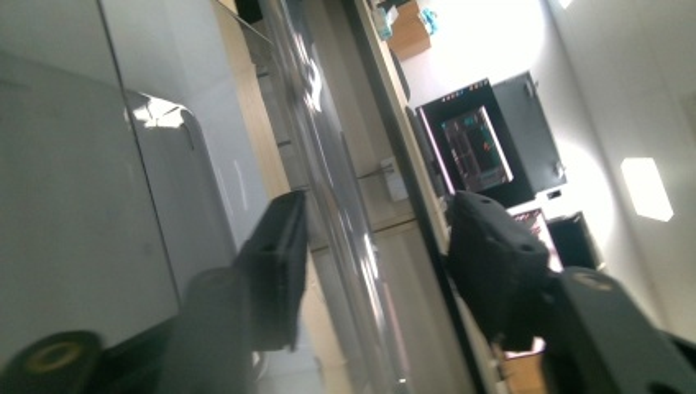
Q: Which is the closer of the two, point column 491, row 119 or point column 137, row 105? Use a full sentence.
A: Looking at point column 491, row 119 and point column 137, row 105, what sits nearer the lens is point column 137, row 105.
Q: Measure the straight-line distance from point column 389, row 227 to point column 145, row 268. Use a full sentence.
A: The distance from point column 389, row 227 to point column 145, row 268 is 1.28 m.
Q: nearer the camera? point column 686, row 293 or point column 145, row 268
Use a full sentence.
A: Of point column 686, row 293 and point column 145, row 268, the shallower in depth is point column 145, row 268.
Q: From the camera, how far is point column 123, row 156? Use a full sentence.
A: Point column 123, row 156 has a depth from the camera of 0.22 m.
Q: Work out how far point column 504, row 368 is from the camera's viewpoint. Use a full sentence.
A: Point column 504, row 368 lies at roughly 1.58 m from the camera.
Q: Depth to point column 389, row 227, please. Use a full sentence.
A: The camera is separated from point column 389, row 227 by 1.45 m.
Q: Not the pixel distance, the real one: how far is point column 504, row 368 from point column 686, row 293? Use a full sentence.
A: From point column 504, row 368 to point column 686, row 293 it is 2.55 m.
